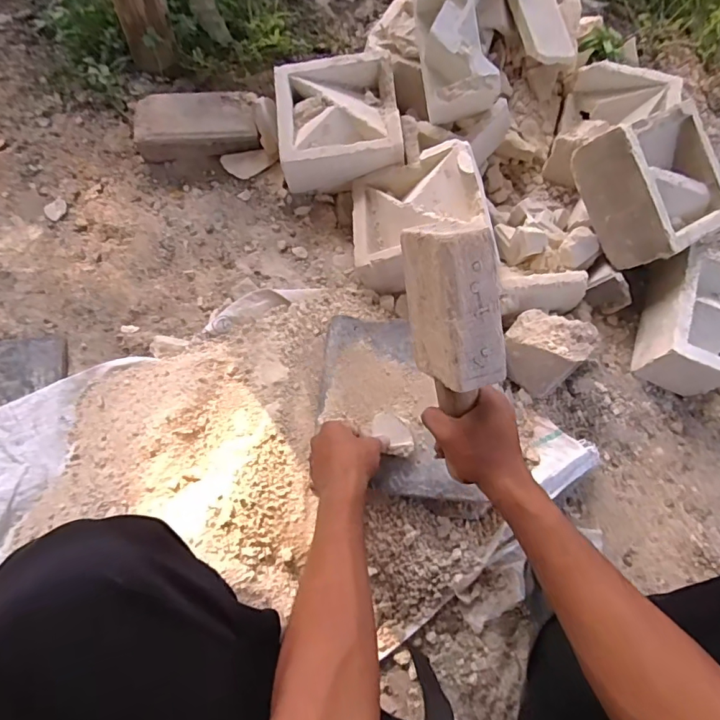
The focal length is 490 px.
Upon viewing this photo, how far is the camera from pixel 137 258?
2.648ft

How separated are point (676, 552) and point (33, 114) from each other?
4.276 feet

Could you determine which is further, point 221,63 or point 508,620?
point 221,63

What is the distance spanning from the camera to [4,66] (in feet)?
3.215

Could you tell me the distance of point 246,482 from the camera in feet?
1.992

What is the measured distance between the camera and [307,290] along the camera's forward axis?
77.4 centimetres

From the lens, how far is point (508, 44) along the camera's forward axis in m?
0.944

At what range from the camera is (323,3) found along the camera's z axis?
1.081 meters

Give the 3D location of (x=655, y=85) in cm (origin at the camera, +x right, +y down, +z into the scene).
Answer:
(52.3, -48.6, 86.5)

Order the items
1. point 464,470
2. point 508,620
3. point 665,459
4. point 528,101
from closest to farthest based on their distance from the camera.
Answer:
point 464,470 < point 508,620 < point 665,459 < point 528,101

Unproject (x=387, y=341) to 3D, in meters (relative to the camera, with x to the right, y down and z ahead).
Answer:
(0.038, -0.026, 0.696)

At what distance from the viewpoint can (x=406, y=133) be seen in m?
0.841

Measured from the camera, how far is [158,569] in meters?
0.309

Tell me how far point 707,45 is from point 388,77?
0.727 metres

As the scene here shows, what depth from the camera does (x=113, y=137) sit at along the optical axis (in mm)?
902

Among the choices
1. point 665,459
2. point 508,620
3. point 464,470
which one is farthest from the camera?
point 665,459

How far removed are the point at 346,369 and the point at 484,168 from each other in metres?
0.482

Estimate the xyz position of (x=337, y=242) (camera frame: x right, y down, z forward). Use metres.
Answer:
(-0.038, -0.198, 0.823)

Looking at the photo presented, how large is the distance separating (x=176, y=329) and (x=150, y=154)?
34.0 cm

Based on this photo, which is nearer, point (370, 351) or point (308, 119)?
point (370, 351)

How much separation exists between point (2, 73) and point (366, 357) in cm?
95.6

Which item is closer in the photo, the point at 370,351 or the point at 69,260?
the point at 370,351

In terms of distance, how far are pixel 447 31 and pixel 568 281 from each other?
422mm
